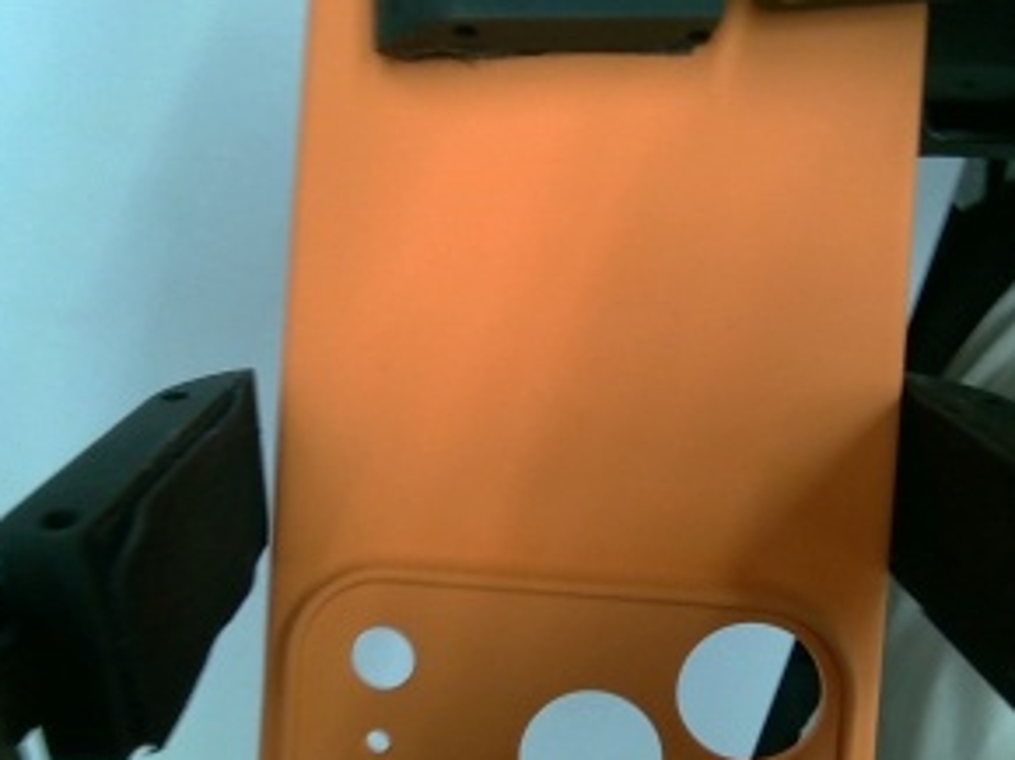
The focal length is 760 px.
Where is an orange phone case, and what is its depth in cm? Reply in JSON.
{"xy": [607, 229], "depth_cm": 8.2}
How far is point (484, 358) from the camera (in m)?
0.082
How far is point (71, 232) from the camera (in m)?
0.194
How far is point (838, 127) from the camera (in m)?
0.081
